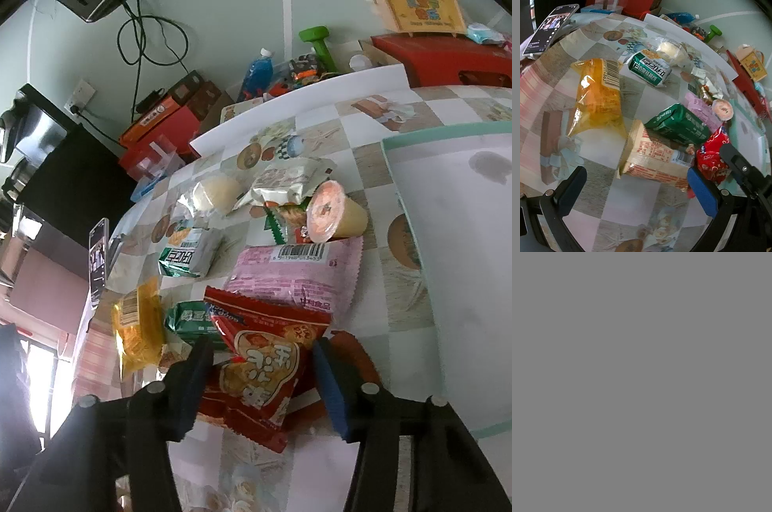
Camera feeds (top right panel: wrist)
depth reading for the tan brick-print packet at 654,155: 11.1 cm
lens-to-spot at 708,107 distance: 17.4 cm
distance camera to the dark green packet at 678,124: 13.0 cm
